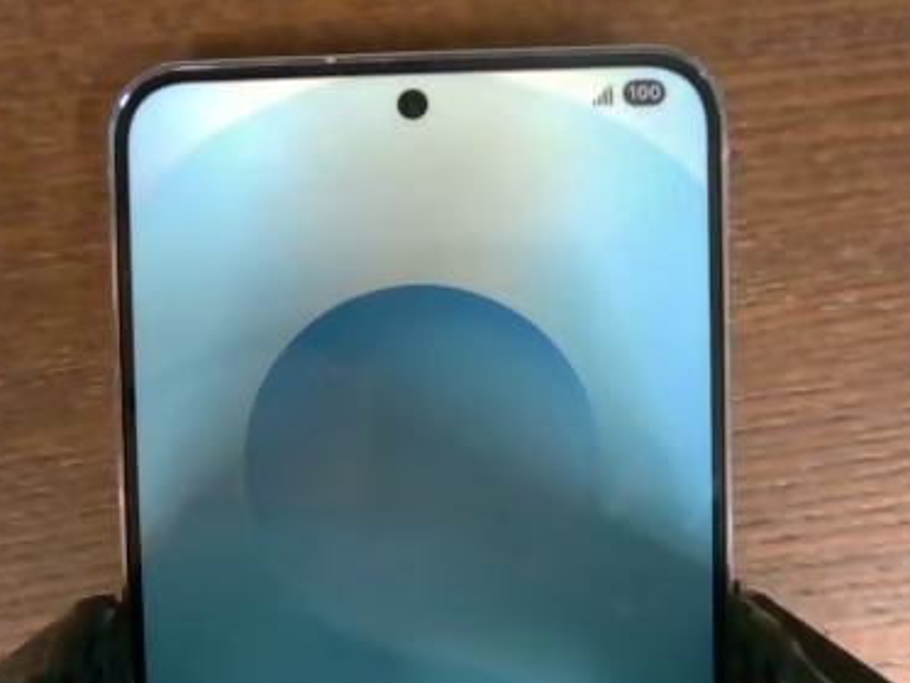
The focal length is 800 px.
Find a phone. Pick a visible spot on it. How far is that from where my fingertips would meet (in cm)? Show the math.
Where the fingertips would meet: pixel (427, 641), depth: about 9.5 cm
Phone: pixel (420, 274), depth: about 9.2 cm
Ahead = object depth - fingertip depth = 9.2 - 9.5 = -0.3 cm
Right of the fingertips: about -0.1 cm
Down from the fingertips: about -4.4 cm
Distance = sqrt(ahead^2 + right^2 + down^2) = sqrt((-0.3)^2 + (-0.1)^2 + (-4.4)^2) = 4.4 cm
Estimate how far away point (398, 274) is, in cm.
9.2
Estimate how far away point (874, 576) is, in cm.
10.3
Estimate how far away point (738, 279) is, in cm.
10.1
